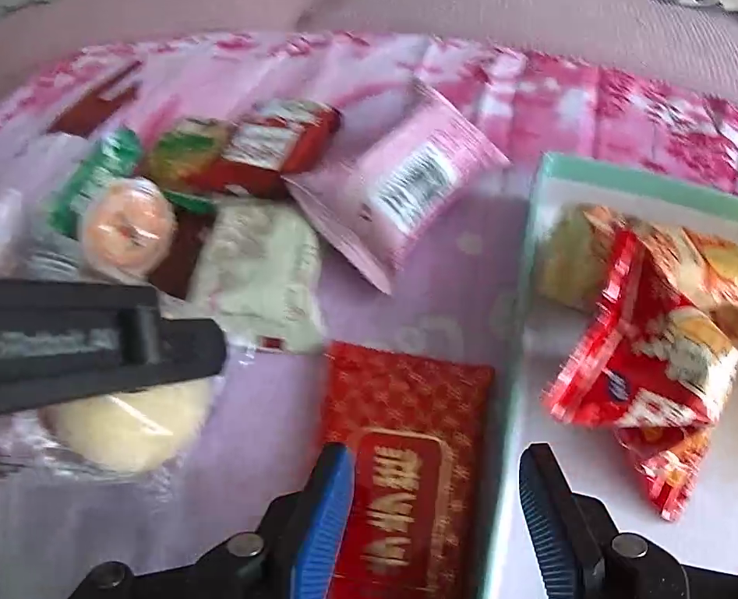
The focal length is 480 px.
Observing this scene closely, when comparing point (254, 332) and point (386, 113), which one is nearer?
point (254, 332)

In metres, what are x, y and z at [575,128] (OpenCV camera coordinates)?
(0.119, -0.103, 0.252)

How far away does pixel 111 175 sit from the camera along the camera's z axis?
0.748 ft

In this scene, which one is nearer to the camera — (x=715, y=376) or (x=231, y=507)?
(x=715, y=376)

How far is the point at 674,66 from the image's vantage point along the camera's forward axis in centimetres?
30.9

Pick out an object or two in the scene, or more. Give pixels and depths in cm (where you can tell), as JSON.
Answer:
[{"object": "tray", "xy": [680, 552]}, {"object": "red packet", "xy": [404, 521], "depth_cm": 13.8}]

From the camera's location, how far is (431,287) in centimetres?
19.5

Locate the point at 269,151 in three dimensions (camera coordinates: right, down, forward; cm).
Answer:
(-4.9, -7.1, 22.0)

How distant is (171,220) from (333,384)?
123 mm

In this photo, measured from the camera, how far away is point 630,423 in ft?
0.39

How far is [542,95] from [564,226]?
148 mm

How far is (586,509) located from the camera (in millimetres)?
81

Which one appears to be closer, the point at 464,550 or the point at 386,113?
the point at 464,550

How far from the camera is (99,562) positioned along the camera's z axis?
141 millimetres

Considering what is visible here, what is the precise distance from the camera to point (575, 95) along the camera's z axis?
27.4 centimetres

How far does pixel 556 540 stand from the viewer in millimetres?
79

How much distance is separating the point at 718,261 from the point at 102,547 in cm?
25.9

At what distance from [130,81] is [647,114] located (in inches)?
15.33
